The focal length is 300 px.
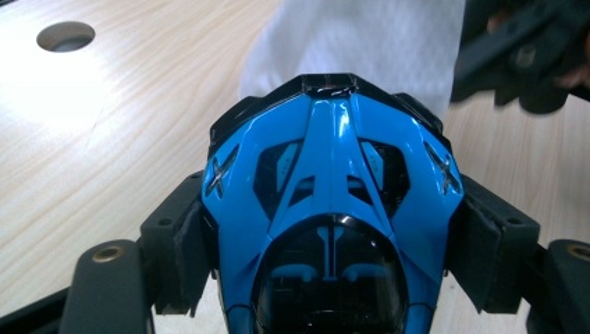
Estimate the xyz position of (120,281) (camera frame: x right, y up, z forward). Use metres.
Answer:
(-0.032, -0.021, 0.055)

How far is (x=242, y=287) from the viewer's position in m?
0.07

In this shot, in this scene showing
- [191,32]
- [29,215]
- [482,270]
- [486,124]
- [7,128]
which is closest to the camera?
[482,270]

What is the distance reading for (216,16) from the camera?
13.36 inches

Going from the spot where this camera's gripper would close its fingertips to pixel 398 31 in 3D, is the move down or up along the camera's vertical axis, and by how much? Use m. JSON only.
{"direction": "up", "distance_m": 0.063}

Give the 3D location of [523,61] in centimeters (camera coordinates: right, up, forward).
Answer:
(8.1, 3.7, 10.6)

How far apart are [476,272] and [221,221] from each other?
59 millimetres

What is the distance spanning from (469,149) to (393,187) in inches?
9.76

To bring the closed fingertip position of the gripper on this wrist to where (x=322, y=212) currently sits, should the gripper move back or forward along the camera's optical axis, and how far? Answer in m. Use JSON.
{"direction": "back", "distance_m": 0.046}

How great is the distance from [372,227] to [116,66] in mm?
302

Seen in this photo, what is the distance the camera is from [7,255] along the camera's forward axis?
184 millimetres

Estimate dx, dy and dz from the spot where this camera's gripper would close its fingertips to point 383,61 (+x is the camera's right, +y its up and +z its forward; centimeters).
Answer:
(2.7, 5.2, 1.3)

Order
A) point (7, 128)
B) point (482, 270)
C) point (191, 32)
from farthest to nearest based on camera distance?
point (191, 32) > point (7, 128) > point (482, 270)

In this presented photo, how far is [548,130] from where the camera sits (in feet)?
0.99

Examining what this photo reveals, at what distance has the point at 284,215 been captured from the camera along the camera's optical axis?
0.07m

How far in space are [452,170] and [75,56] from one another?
0.34 metres

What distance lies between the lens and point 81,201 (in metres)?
0.21

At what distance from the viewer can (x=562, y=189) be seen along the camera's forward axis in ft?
0.86

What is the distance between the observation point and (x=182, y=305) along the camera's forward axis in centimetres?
6.7

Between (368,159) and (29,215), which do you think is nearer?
(368,159)

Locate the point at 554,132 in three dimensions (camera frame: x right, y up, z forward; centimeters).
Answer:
(26.0, 3.5, 30.1)

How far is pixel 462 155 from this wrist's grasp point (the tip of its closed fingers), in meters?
0.21

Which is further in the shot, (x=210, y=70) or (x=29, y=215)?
(x=210, y=70)

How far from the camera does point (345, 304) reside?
6.8 cm

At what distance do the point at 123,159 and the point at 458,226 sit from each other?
0.23 meters

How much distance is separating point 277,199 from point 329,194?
12mm

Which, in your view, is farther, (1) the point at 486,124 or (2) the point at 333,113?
(1) the point at 486,124
